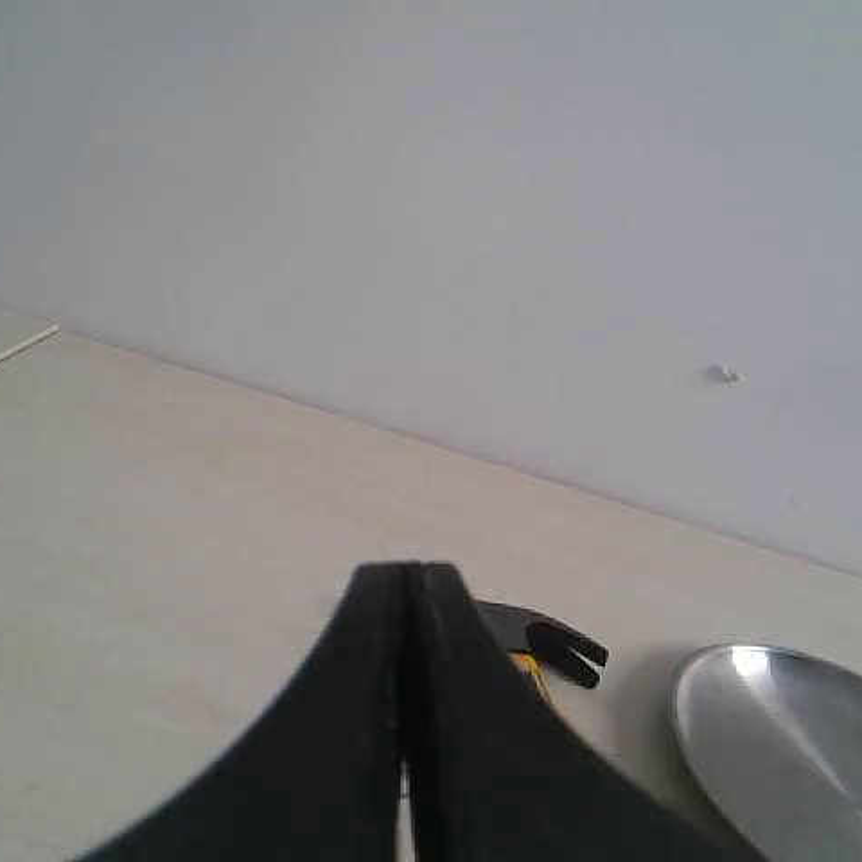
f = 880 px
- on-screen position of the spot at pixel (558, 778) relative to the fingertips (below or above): below
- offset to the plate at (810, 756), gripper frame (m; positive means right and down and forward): (0.211, 0.270, 0.268)
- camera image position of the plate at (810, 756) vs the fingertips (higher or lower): lower
